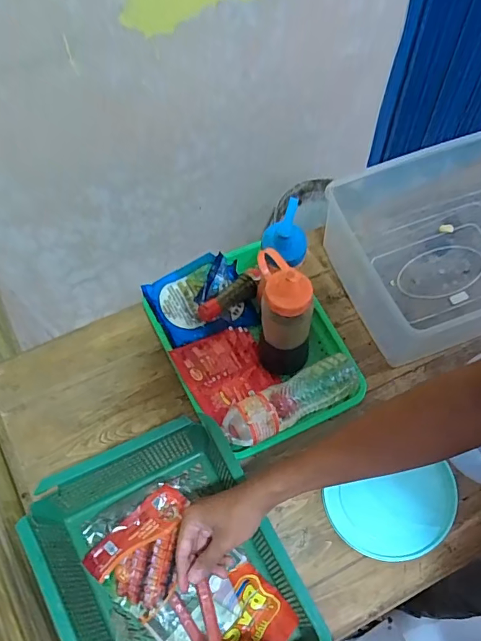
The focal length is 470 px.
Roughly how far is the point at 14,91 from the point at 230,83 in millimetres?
449

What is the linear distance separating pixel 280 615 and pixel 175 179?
44.28 inches

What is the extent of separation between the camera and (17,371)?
2.449ft

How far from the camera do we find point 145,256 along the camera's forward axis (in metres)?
1.54

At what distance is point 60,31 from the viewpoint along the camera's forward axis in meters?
1.00

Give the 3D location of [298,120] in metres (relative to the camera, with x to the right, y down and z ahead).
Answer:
(0.167, -0.501, 1.418)

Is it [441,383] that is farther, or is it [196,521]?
[196,521]

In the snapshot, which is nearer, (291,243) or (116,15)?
(291,243)

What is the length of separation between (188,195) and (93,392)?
2.729ft

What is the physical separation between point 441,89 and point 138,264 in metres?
1.14

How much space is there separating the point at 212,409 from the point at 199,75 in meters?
0.79

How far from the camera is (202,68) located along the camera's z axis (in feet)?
3.78

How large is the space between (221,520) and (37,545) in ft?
0.78

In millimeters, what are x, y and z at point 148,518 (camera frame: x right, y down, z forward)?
(-124, 272, 598)

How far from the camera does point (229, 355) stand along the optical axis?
720 mm

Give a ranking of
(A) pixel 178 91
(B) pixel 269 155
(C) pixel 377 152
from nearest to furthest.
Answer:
(A) pixel 178 91
(B) pixel 269 155
(C) pixel 377 152

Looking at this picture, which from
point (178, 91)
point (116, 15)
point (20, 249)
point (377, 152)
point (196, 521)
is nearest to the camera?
point (196, 521)

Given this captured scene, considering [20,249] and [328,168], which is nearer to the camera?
[20,249]

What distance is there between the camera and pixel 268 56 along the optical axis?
1215 mm

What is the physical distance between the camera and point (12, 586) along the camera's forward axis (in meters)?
0.50

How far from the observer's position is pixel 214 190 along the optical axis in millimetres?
1460

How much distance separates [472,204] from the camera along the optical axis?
88.0cm

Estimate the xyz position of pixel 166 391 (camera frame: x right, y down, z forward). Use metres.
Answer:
(-0.111, 0.119, 0.722)
